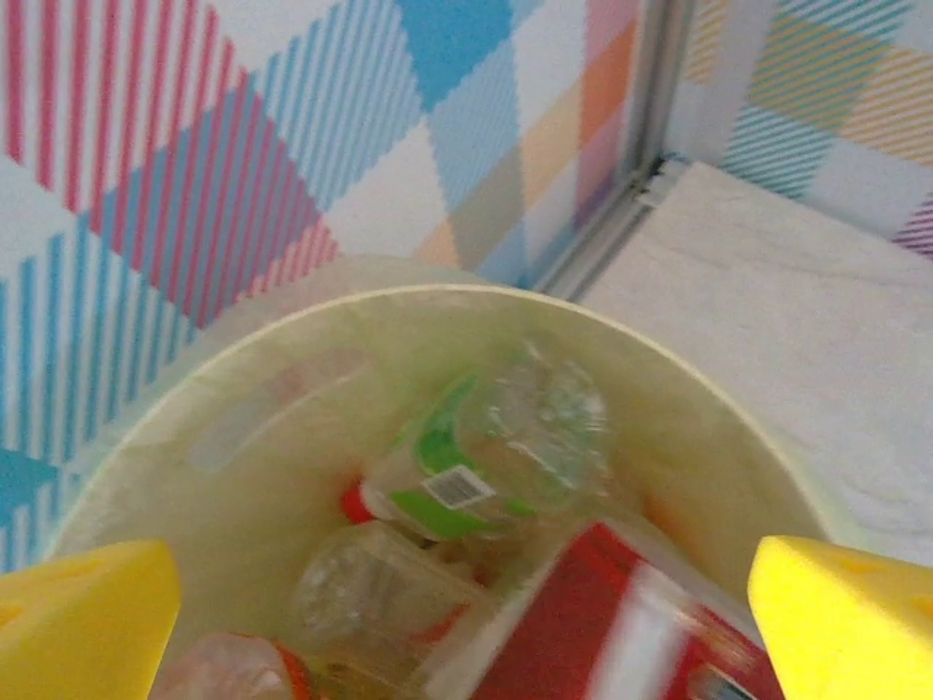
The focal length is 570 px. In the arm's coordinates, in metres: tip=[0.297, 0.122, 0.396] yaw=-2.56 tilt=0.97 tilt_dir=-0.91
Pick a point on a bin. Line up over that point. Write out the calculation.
Bin: at (700, 423)
Going straight down, the gripper lands at: (515, 649)
Error right in the picture ~ 0.075 m
Error up in the picture ~ 0.061 m
Picture right, in the arm's axes = (cos(yaw), sin(yaw)) = (cos(-2.56), sin(-2.56)) = (-0.836, -0.549)
Picture up, in the arm's axes = (-sin(yaw), cos(yaw)) = (0.549, -0.836)
Move = error right * picture right + error up * picture up = 0.075 * (-0.836, -0.549) + 0.061 * (0.549, -0.836) = (-0.029, -0.092) m
Goal = tip + move = (0.297, 0.122) + (-0.029, -0.092) = (0.268, 0.030) m
Distance to move = sqrt((-0.029)**2 + (-0.092)**2) = 0.096 m
Already lined up (within 0.02 m)? 0.096 >= 0.02, so no
